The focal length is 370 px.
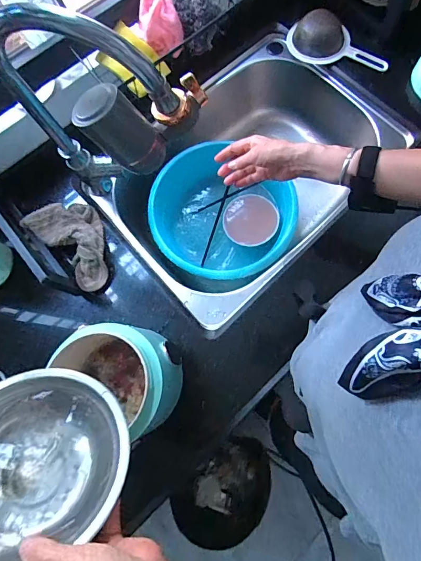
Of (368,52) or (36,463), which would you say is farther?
(368,52)

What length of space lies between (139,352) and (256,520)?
91.0 cm

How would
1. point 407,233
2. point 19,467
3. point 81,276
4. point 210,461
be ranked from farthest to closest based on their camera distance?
point 210,461 → point 81,276 → point 19,467 → point 407,233

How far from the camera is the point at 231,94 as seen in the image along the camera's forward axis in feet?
2.746

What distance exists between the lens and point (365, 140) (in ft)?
2.848

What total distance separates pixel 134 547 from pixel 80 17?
1.553 ft

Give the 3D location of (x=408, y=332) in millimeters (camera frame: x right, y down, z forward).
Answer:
(111, 28, 201)

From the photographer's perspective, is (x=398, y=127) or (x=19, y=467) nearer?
(x=19, y=467)

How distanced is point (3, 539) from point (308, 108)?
35.64 inches

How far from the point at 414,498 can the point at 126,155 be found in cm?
41.4

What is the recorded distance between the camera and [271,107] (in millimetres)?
863

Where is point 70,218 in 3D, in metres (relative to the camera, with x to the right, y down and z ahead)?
(-0.247, -0.118, 0.683)

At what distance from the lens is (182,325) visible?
65.3cm

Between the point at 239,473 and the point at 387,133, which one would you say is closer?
the point at 387,133

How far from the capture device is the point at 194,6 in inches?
20.74

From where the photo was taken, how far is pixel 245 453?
1214 mm

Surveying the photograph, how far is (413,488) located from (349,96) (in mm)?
735

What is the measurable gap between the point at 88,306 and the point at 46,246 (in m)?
0.125

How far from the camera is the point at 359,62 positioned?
696 millimetres

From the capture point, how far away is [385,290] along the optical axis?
0.258m

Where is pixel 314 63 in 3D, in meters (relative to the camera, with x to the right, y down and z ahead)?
(0.220, -0.459, 0.705)

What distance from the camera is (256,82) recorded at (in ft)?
2.657

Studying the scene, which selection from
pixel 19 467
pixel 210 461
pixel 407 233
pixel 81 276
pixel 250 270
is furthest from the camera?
pixel 210 461
